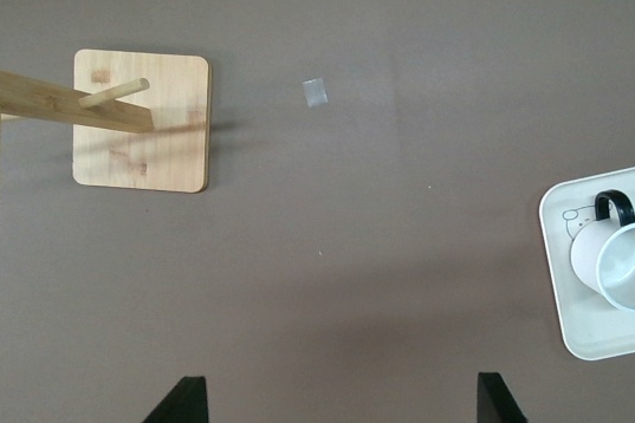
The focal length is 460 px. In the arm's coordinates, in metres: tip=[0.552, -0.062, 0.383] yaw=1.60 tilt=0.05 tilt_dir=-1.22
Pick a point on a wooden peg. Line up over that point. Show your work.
Wooden peg: pixel (131, 88)
Going straight down, the gripper lands at: (380, 230)
Error right in the picture ≈ -0.204 m
Error up in the picture ≈ 0.149 m
Picture right, in the arm's axes = (cos(yaw), sin(yaw)) = (cos(1.60), sin(1.60)) = (-0.029, 1.000)
Picture up, in the arm's axes = (-sin(yaw), cos(yaw)) = (-1.000, -0.029)
Move = error right × picture right + error up × picture up = -0.204 × (-0.029, 1.000) + 0.149 × (-1.000, -0.029) = (-0.143, -0.208) m
Target = tip + move = (0.552, -0.062) + (-0.143, -0.208) = (0.409, -0.270) m
Length of the move = √((-0.143)² + (-0.208)²) = 0.252 m
Lined up before moving (within 0.02 m)? 0.252 ≥ 0.02, so no
